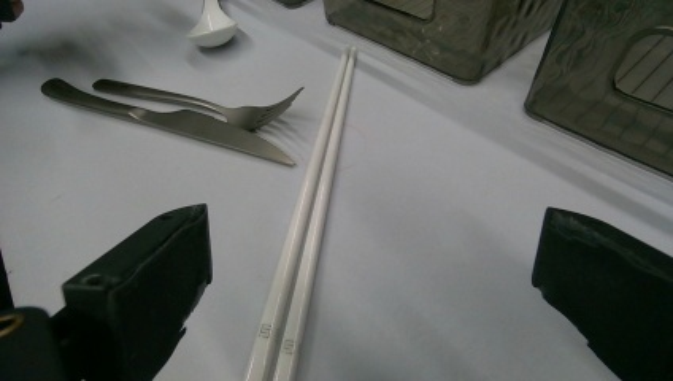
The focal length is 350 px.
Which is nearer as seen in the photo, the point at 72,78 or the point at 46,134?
the point at 46,134

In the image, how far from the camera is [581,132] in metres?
0.18

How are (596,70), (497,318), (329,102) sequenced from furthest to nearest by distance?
1. (329,102)
2. (596,70)
3. (497,318)

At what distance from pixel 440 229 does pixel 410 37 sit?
0.14m

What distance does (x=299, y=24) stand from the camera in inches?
11.74

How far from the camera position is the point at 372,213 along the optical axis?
0.550ft

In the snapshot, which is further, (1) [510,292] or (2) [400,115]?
(2) [400,115]

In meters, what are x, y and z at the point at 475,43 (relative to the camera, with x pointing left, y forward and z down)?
(-0.081, 0.200, -0.086)

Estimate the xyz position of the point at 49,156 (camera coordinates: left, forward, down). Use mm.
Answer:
(187, 224, -22)

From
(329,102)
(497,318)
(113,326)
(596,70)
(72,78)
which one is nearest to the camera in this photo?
(113,326)

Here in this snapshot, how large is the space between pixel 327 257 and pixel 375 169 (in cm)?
5.7

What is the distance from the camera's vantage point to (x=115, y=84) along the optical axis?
0.26 metres

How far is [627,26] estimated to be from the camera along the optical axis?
0.14 metres

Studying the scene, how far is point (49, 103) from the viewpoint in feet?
0.86

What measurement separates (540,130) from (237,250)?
0.565 feet

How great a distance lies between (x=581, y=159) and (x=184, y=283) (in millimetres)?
189

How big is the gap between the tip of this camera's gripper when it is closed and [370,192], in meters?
0.06

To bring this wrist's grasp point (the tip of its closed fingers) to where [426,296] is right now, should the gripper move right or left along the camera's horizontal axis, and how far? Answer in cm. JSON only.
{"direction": "right", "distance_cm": 2.8}

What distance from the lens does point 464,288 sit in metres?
0.14

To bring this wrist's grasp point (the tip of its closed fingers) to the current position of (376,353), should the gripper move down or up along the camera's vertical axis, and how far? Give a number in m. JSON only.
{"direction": "down", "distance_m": 0.054}

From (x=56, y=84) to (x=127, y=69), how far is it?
0.05 m

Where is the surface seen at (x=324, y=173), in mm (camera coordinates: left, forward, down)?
(6, 186, -9)

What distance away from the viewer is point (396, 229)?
0.527 ft

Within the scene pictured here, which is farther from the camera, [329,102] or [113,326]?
[329,102]

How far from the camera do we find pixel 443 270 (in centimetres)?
14.5

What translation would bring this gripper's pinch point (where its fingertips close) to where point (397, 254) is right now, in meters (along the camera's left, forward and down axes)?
(-0.018, 0.040, 0.022)

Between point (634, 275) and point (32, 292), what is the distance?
0.22 metres
